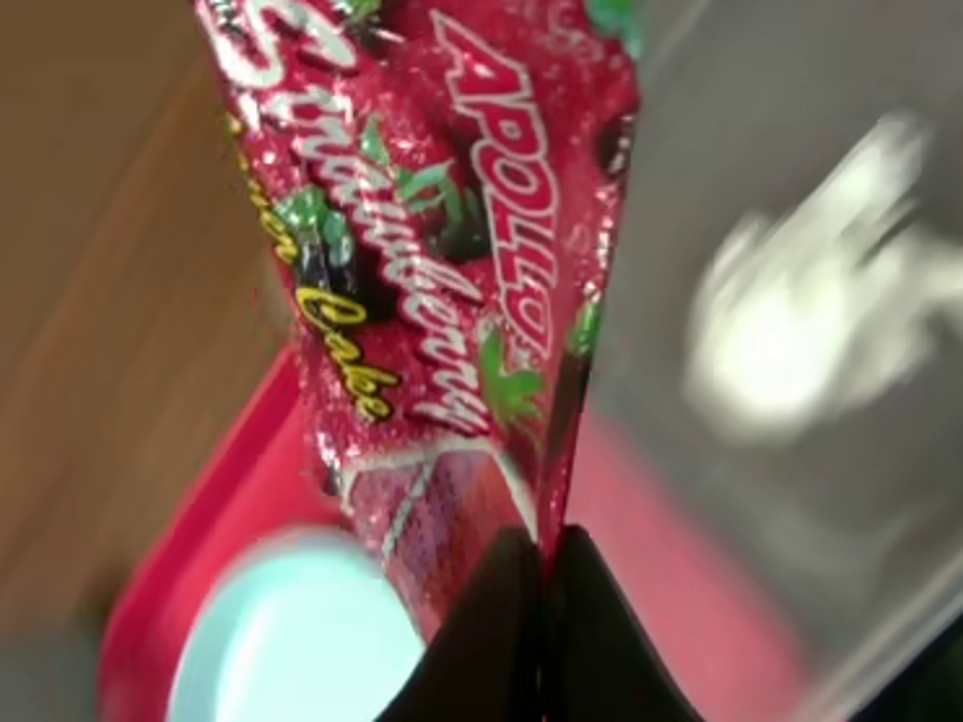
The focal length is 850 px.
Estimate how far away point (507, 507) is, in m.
0.100
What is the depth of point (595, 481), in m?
0.283
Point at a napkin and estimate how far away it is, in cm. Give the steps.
Location: (842, 289)
Opposite edges: (692, 407), (931, 232)
Apparent size = √((931 - 692)² + (407 - 232)²) = 296 px
Actual size ≈ 8.7 cm
Distance from the camera = focal length × actual size / apparent size = 850 × 8.7 / 296 = 25.0 cm
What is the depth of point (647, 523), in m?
0.270
